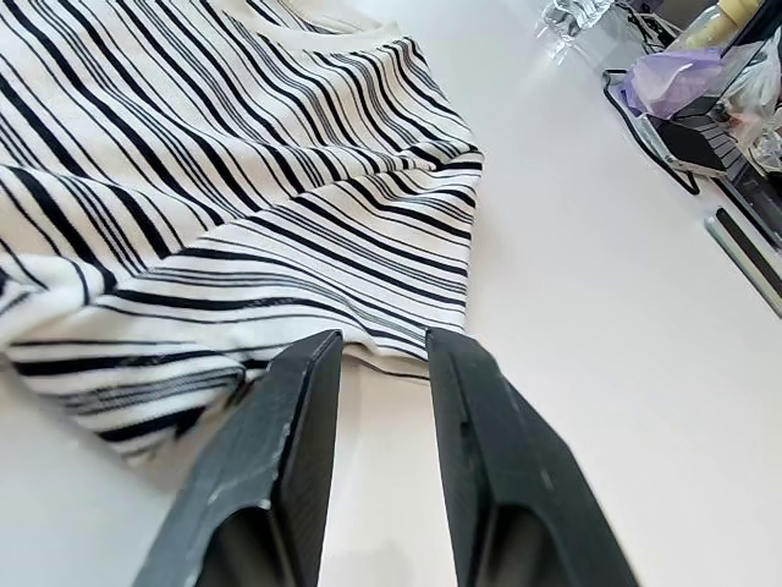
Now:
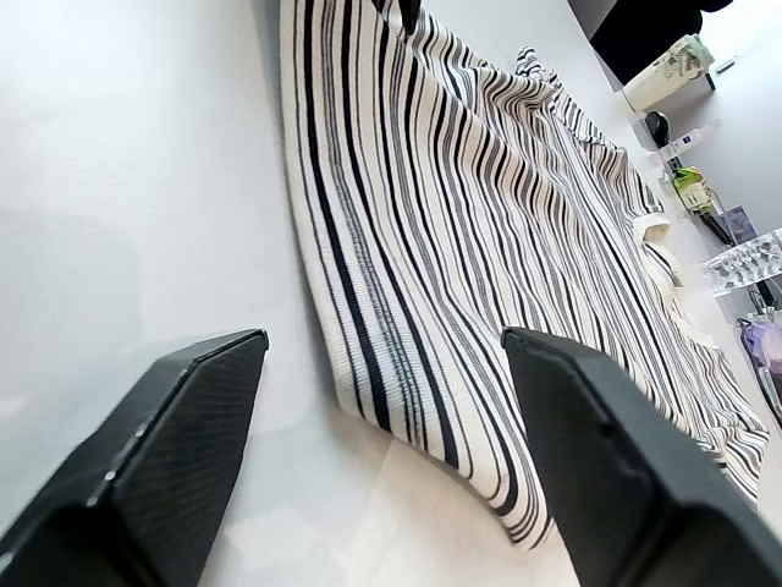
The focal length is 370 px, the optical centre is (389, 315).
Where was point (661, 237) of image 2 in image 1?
out of view
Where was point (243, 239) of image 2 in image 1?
out of view
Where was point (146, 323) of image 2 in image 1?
out of view
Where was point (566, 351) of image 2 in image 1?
on the gripper
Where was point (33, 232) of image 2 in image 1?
out of view
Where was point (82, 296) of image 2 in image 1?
out of view
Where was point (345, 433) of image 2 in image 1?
out of view
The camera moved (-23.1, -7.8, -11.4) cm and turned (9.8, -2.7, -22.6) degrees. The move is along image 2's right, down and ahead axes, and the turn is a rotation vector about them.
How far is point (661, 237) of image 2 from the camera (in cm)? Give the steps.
Same point in image 1: out of view, so can't triangulate
Depth by eye ≈ 44.3 cm
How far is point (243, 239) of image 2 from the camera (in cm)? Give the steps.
Same point in image 1: out of view, so can't triangulate
Depth by eye ≈ 12.4 cm
